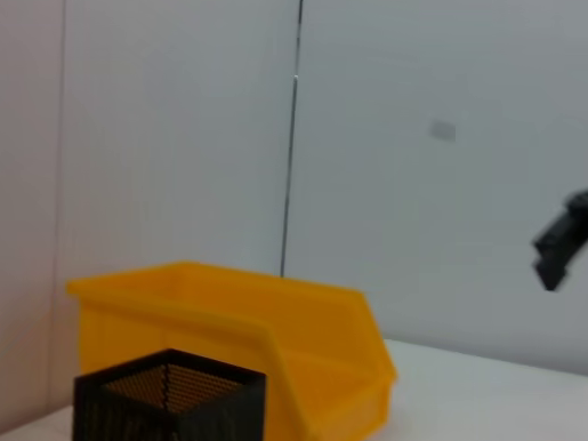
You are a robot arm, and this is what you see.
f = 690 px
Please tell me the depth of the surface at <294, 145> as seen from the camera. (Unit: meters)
Roughly 0.899 meters from the viewpoint.
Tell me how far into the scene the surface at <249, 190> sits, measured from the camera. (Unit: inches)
The surface at <249, 190> sits about 32.5 inches away.
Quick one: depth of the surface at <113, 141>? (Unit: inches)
Looks like 24.0 inches.
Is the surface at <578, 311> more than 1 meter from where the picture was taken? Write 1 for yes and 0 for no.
0
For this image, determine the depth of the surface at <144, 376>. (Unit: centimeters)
Roughly 38.6 centimeters from the viewpoint.
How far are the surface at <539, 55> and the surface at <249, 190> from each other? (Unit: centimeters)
Roughly 35.8 centimeters in a straight line.
